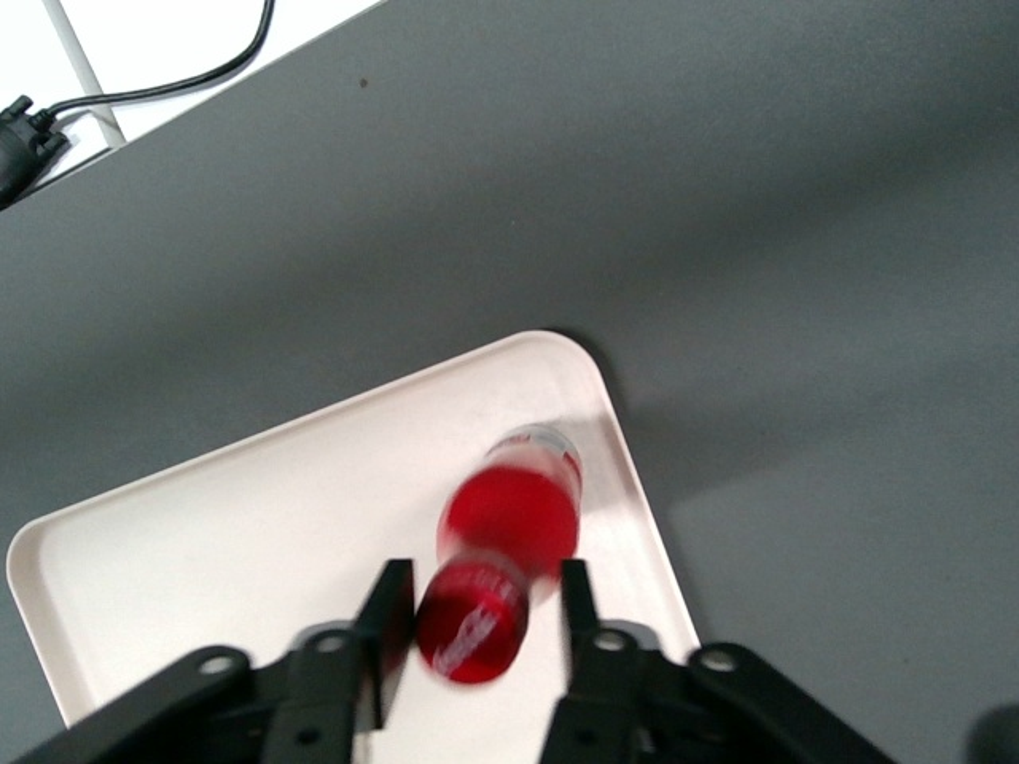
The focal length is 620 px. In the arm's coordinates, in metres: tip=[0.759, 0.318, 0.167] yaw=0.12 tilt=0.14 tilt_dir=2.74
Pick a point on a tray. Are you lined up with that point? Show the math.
Tray: at (241, 540)
Spot straight below the gripper: (478, 593)
Error right in the image ~ -0.174 m
Error up in the image ~ -0.046 m, ignoring height (the point only appears above the landing spot because of the viewpoint)
Image right, in the arm's axes = (cos(yaw), sin(yaw)) = (cos(0.12), sin(0.12)) = (0.993, 0.120)
Image up, in the arm's axes = (-sin(yaw), cos(yaw)) = (-0.120, 0.993)
Move = error right * image right + error up * image up = -0.174 * (0.993, 0.120) + (-0.046) * (-0.120, 0.993) = (-0.167, -0.067) m
Target = tip + move = (0.759, 0.318) + (-0.167, -0.067) = (0.592, 0.251) m
Distance to move = sqrt((-0.167)**2 + (-0.067)**2) = 0.180 m
Lined up (within 0.02 m)? 0.180 >= 0.02, so no
